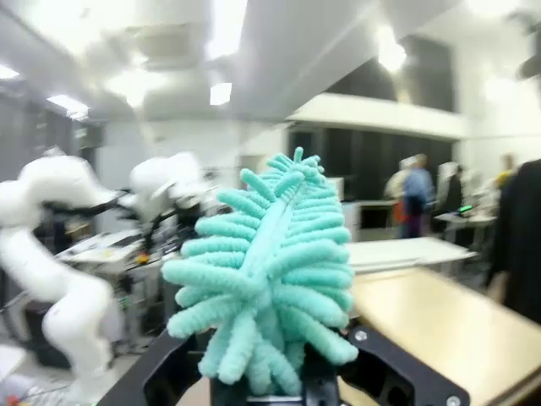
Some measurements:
the surface at (395, 315) ↔ the surface at (354, 206) distance ... 523.6 cm
the surface at (494, 72) distance from the surface at (472, 299) ... 764.4 cm
the surface at (183, 217) depth value ... 66.5 cm
